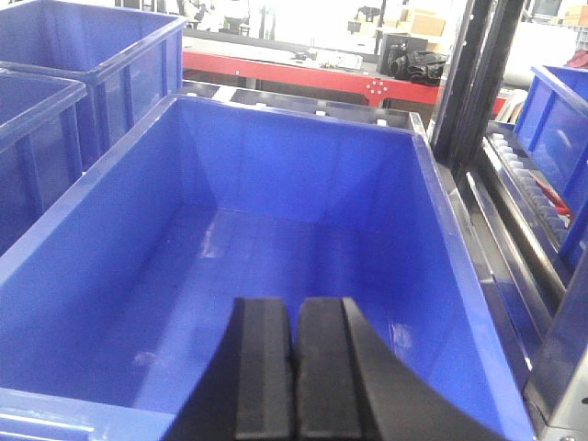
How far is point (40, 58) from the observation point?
0.995 m

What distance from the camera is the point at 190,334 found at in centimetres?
48.7

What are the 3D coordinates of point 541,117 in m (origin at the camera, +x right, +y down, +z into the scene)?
(0.489, -0.176, 0.908)

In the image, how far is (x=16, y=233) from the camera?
1.784ft

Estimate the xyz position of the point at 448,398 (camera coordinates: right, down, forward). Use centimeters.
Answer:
(11.6, 14.5, 34.6)

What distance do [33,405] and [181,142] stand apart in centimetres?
45.4

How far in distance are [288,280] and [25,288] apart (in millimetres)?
312

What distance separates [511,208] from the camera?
0.785 metres

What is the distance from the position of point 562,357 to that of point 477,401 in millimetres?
170

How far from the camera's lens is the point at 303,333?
0.099 metres

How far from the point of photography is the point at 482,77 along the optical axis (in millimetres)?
871

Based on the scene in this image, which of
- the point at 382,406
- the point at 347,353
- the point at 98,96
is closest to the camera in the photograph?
the point at 382,406

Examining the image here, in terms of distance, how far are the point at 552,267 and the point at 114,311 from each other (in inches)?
22.85

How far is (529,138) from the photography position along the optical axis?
0.954 metres

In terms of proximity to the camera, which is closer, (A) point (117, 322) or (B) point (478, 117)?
(A) point (117, 322)

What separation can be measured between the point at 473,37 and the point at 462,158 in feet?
0.753

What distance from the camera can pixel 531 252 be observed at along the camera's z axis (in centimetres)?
69.9

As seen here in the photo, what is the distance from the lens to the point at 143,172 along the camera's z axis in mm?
528

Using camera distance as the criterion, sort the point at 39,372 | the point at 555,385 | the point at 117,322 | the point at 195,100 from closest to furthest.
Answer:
the point at 39,372, the point at 555,385, the point at 117,322, the point at 195,100

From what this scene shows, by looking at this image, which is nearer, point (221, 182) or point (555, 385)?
point (555, 385)

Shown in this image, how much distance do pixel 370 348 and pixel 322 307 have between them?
19 millimetres

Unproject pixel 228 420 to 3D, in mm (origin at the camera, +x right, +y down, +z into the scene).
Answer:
(-10, 34, 72)

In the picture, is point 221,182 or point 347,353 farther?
point 221,182
